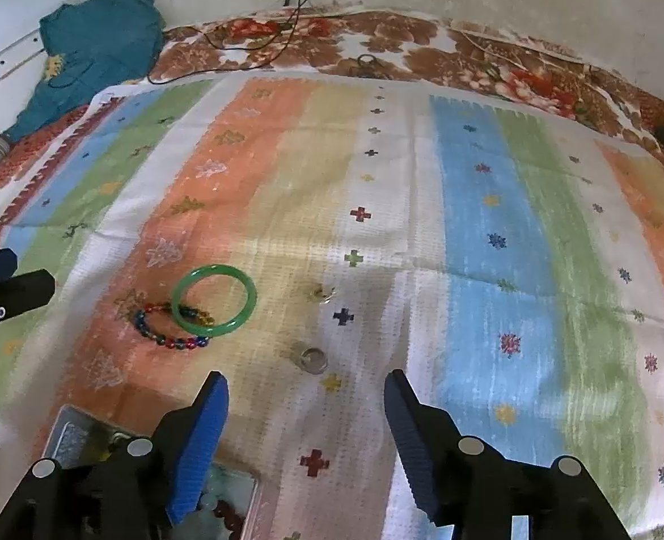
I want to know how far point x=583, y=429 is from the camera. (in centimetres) roughly 20.8 centimetres
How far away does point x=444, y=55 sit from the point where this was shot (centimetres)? roughly 61.7 centimetres
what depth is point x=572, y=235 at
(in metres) roughly 0.339 metres
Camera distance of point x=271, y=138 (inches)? roughly 17.2 inches
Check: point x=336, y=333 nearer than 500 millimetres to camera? yep
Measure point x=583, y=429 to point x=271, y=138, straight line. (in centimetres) roughly 47.4 centimetres
